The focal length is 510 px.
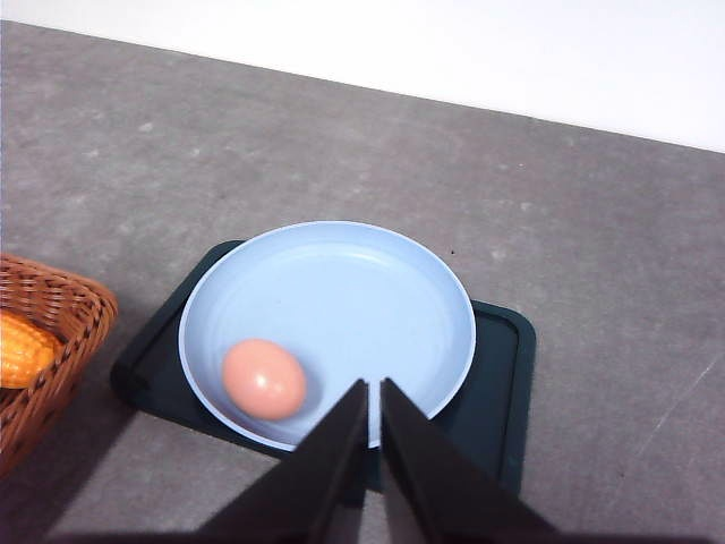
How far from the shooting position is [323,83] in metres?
0.695

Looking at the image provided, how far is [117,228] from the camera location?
0.453 meters

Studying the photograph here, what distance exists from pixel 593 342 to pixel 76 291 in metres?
0.358

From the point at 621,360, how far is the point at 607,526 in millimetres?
127

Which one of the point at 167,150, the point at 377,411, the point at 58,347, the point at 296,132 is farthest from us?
the point at 296,132

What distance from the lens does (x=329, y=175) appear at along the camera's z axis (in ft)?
1.754

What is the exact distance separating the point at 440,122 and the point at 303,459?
59.6 centimetres

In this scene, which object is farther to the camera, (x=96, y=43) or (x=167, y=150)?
(x=96, y=43)

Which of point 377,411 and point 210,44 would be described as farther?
point 210,44

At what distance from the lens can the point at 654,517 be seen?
0.297 meters

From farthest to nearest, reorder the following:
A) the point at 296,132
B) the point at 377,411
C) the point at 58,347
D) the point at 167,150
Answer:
the point at 296,132
the point at 167,150
the point at 58,347
the point at 377,411

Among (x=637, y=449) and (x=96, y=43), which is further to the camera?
(x=96, y=43)

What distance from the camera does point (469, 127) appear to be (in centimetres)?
62.8

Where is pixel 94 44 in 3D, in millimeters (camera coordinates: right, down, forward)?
(-402, -327, 744)

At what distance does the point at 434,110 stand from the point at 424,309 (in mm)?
362

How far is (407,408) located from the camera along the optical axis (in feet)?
0.344

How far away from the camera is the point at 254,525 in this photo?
6.6 centimetres

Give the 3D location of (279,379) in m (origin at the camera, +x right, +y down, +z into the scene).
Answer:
(-0.055, 0.064, 0.301)

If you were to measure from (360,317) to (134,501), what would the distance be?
0.181 metres

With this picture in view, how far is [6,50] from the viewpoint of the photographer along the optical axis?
715mm

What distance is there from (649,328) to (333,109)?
0.433 m

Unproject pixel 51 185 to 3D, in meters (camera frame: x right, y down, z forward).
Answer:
(-0.308, -0.082, 0.494)

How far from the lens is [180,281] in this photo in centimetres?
41.1
